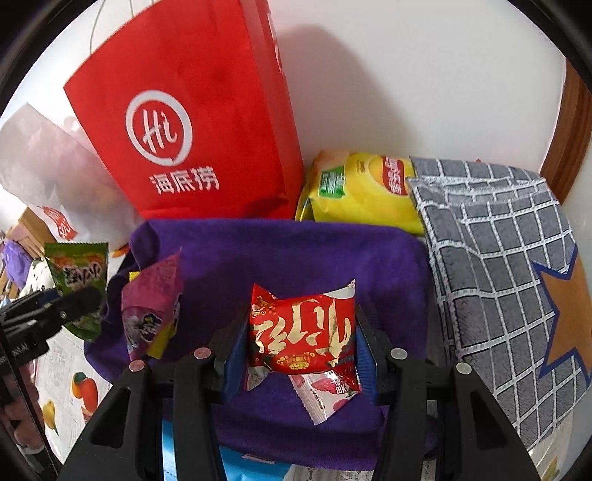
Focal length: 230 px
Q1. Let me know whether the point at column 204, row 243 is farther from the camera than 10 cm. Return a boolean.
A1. True

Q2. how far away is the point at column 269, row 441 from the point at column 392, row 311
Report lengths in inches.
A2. Approximately 5.7 in.

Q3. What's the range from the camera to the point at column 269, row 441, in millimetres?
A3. It's roughly 128 mm from the lens.

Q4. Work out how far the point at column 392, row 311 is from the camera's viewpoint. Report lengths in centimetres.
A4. Roughly 17.1 cm from the viewpoint.

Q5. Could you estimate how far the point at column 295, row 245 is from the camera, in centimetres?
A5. Somewhere near 23.5 cm.

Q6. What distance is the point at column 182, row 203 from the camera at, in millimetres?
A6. I'd estimate 239 mm.

